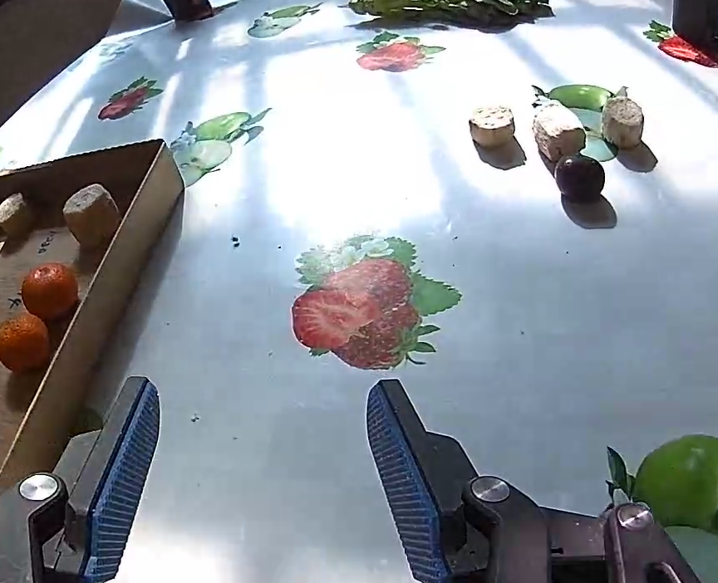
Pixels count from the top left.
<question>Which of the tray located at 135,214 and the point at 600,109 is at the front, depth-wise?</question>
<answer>tray located at 135,214</answer>
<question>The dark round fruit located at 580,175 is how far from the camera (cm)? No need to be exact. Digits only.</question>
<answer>23</answer>
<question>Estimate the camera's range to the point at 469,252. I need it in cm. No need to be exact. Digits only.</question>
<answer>24</answer>
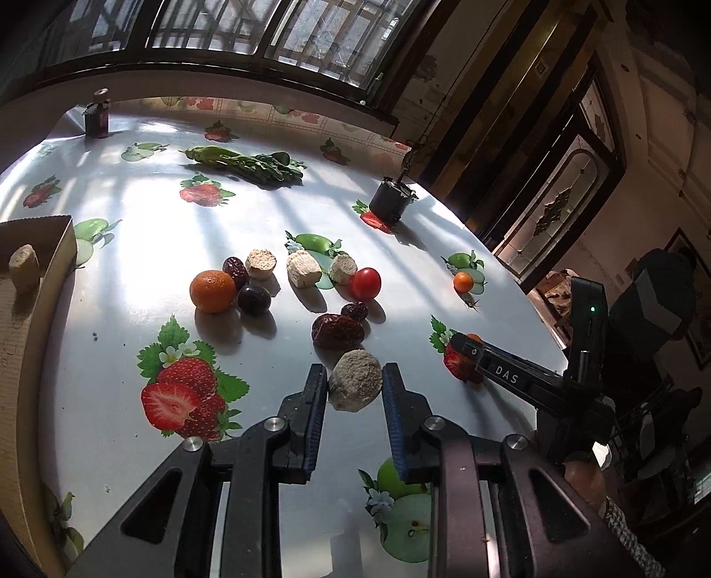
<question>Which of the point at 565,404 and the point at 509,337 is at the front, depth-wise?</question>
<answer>point at 565,404</answer>
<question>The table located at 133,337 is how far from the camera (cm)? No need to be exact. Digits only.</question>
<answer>14</answer>
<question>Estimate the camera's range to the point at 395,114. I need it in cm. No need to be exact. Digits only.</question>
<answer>117</answer>
